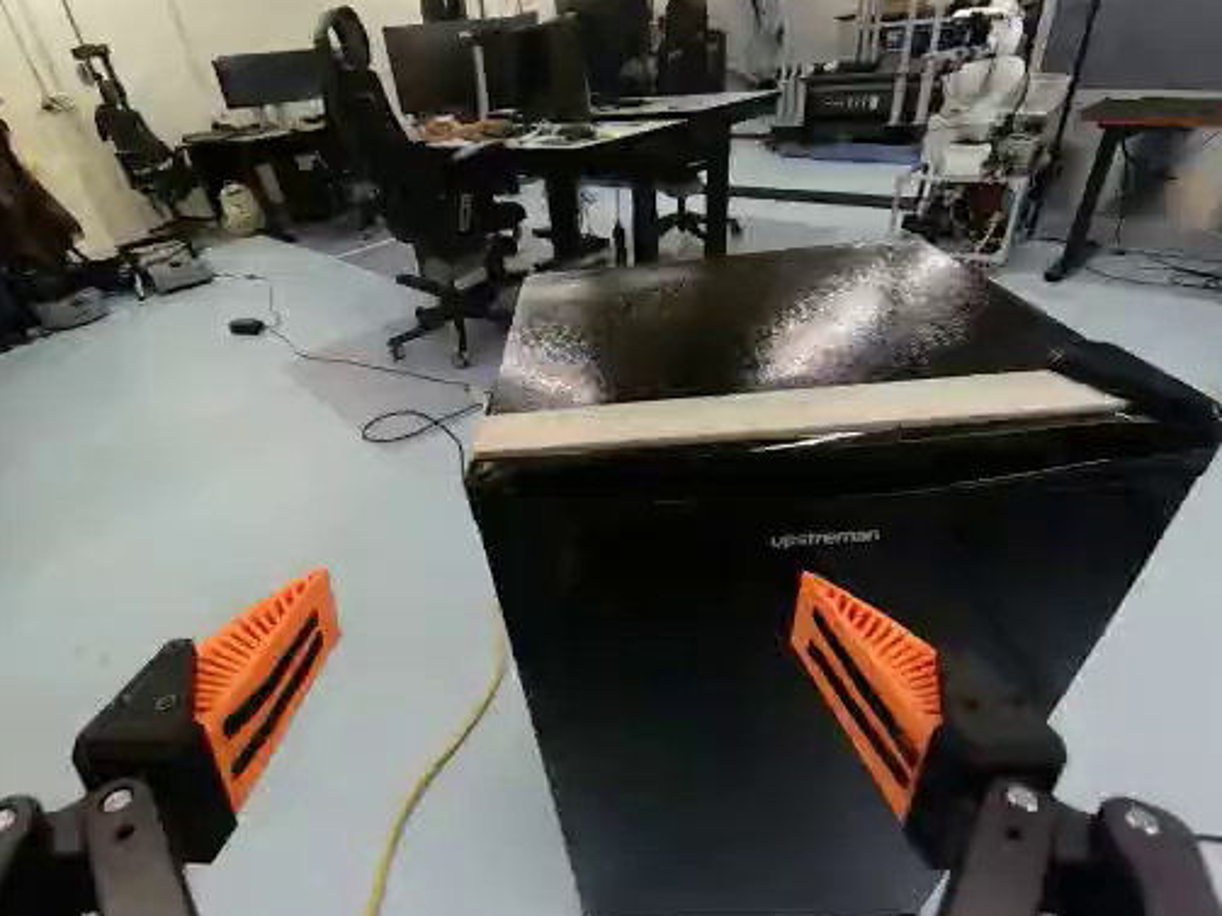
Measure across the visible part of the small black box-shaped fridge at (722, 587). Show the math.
Actual size ≈ 45.4 cm
Edges: (498, 596), (1139, 573)
Size in the image = √((1139 − 498)² + (596 − 573)²) = 641 px
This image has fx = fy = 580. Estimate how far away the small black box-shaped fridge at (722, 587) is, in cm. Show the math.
Depth = focal length × actual size ÷ size in the image = 580 × 45.4 ÷ 641 = 41.1 cm
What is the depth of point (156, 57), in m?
4.221
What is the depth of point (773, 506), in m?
0.374
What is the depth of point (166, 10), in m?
4.116
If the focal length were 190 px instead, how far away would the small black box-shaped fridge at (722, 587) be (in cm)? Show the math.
Depth = focal length × actual size ÷ size in the image = 190 × 45.4 ÷ 641 = 13.5 cm
